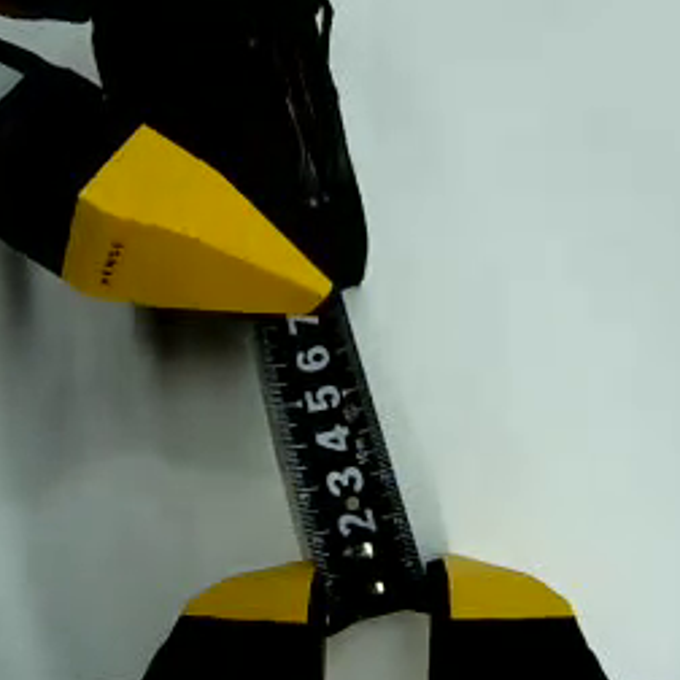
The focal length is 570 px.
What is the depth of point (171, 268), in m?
0.102
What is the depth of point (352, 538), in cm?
10.6
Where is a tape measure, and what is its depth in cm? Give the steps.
Position in the image: (333, 454)
Edge pixels: (283, 478), (384, 449)
Size in the image = √((384 − 283)² + (478 − 449)²) = 105 px
Physical size ≈ 2.2 cm
Depth = focal length × physical size ÷ size in the image = 570 × 2.2 ÷ 105 = 11.9 cm
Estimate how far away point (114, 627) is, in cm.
12.2
